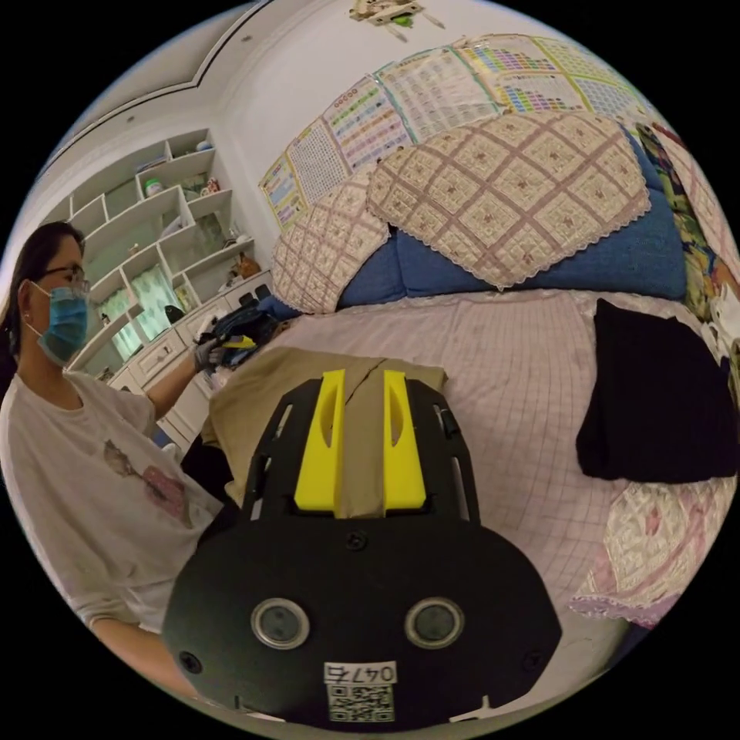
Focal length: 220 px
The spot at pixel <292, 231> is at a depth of 116.7 centimetres.
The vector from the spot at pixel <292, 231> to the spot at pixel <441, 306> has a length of 112.3 centimetres.
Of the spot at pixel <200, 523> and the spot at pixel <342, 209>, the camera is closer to the spot at pixel <200, 523>.
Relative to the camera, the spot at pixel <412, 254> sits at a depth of 75.1 centimetres.
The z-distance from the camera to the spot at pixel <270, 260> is 183.0 centimetres.
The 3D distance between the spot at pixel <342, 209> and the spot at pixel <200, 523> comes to 127.7 centimetres.
